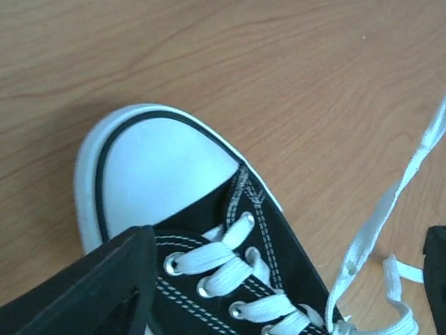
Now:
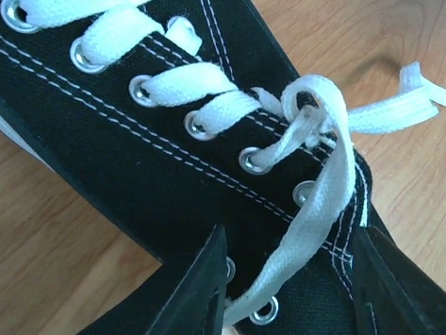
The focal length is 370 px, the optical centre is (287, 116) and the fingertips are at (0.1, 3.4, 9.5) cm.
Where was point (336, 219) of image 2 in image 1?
out of view
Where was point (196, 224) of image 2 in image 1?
out of view
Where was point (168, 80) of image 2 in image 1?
[257, 307]
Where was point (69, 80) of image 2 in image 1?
[193, 303]
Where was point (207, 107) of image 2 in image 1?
[280, 324]
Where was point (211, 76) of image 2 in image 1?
[282, 304]
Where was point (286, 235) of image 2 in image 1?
out of view
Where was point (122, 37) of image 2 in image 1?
[233, 280]
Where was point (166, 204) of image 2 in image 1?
out of view
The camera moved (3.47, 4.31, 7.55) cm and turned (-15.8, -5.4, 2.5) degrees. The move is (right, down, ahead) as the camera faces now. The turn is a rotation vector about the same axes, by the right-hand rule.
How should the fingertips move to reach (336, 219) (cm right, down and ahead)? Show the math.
Match in image 1: out of view, so can't triangulate
Depth ≈ 9.8 cm
Right of the camera = (x − centre x) × depth ÷ focal length = (336 − 287) × 9.8 ÷ 370 = 1.3 cm
Down from the camera = (y − centre y) × depth ÷ focal length = (219 − 116) × 9.8 ÷ 370 = 2.7 cm
From the fingertips = (right, down, depth) − fingertips = (1.3, 2.7, 9.8) − (0.1, 3.4, 9.5) = (1.2, -0.7, 0.3) cm
Would the fingertips close on that exact spot? maybe
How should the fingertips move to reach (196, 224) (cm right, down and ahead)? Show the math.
Match in image 1: out of view, so can't triangulate
Depth ≈ 10.2 cm
Right of the camera = (x − centre x) × depth ÷ focal length = (196 − 287) × 10.2 ÷ 370 = -2.5 cm
Down from the camera = (y − centre y) × depth ÷ focal length = (224 − 116) × 10.2 ÷ 370 = 3.0 cm
From the fingertips = (right, down, depth) − fingertips = (-2.5, 3.0, 10.2) − (0.1, 3.4, 9.5) = (-2.6, -0.4, 0.7) cm
Would the fingertips close on that exact spot? maybe
